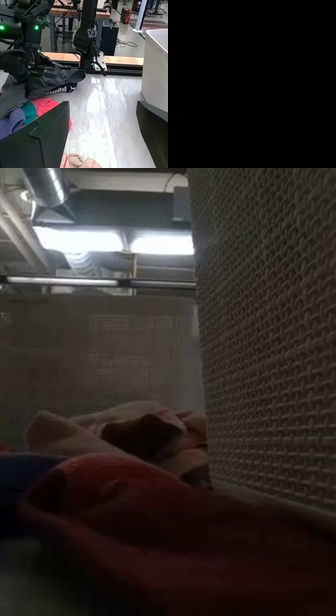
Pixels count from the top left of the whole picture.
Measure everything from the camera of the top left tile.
forward reach from the gripper tips to the grey garment seen at <45, 81> (centimeters) ... 33.4
